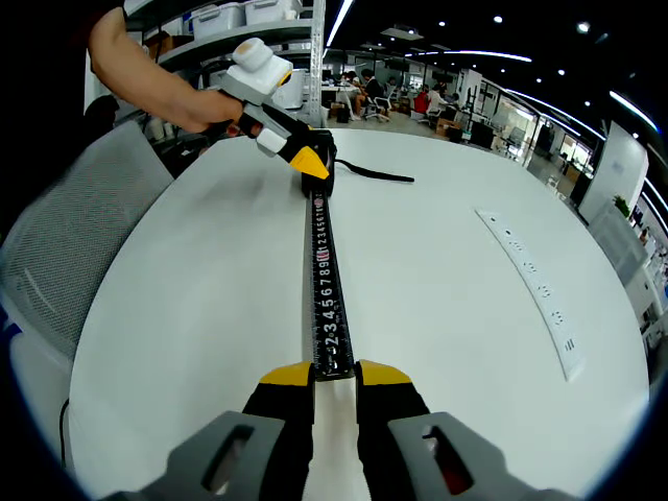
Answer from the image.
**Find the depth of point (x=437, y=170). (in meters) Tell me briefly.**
The camera is separated from point (x=437, y=170) by 0.410m.

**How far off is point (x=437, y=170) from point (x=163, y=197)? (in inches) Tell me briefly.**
The segment joining point (x=163, y=197) and point (x=437, y=170) has a length of 22.0in.

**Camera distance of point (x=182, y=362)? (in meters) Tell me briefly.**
Relative to the camera, point (x=182, y=362) sits at a depth of 0.133m.

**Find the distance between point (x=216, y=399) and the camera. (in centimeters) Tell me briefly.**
From the lens, point (x=216, y=399) is about 11.9cm away.

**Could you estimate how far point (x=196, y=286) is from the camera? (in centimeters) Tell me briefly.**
From the lens, point (x=196, y=286) is about 18.7cm away.

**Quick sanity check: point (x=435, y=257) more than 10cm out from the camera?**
Yes

